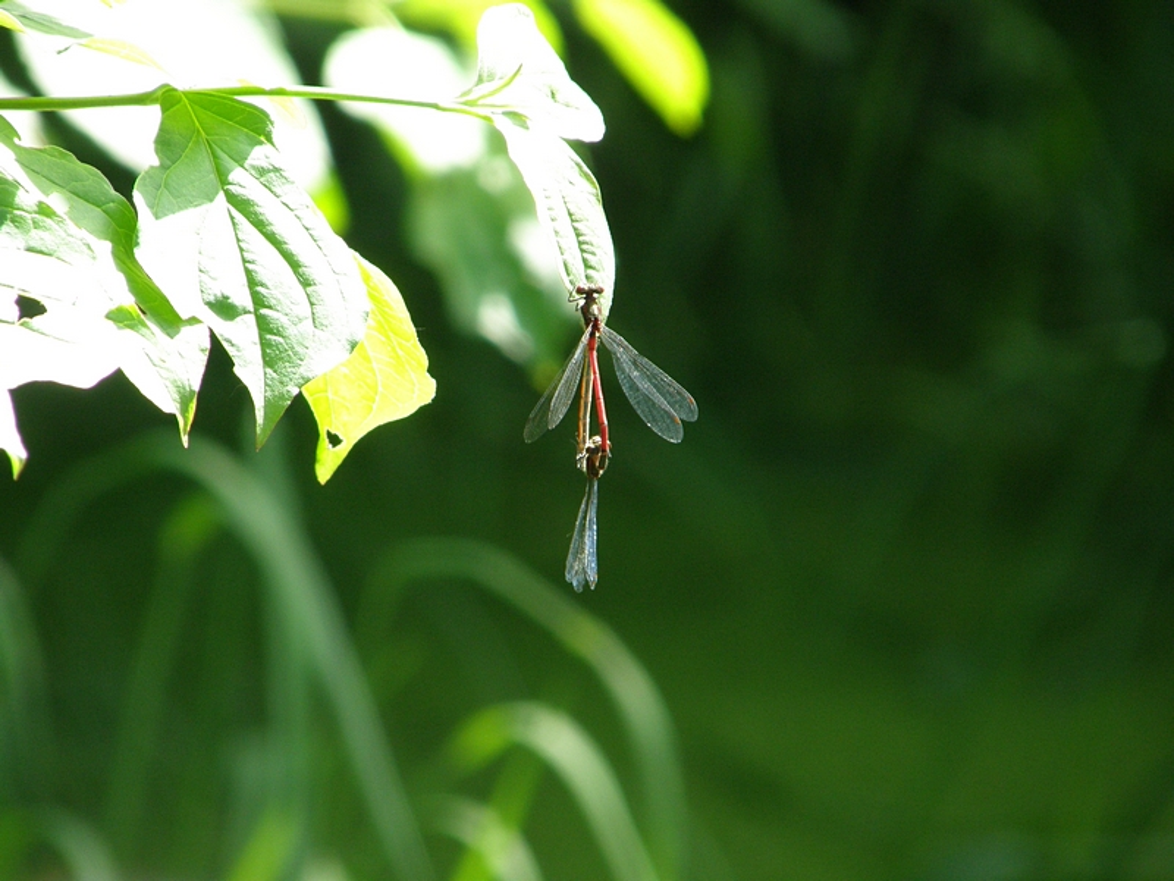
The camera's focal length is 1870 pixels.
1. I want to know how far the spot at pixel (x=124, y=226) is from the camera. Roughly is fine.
Roughly 359 millimetres.
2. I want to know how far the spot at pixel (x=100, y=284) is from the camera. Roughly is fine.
Roughly 353 millimetres.
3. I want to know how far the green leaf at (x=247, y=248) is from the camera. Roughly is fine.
Roughly 353 millimetres.
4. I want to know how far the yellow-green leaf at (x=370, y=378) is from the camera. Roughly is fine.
Roughly 383 millimetres.
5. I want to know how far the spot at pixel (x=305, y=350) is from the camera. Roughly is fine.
Roughly 352 millimetres.
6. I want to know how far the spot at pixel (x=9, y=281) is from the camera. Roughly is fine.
Roughly 347 millimetres.
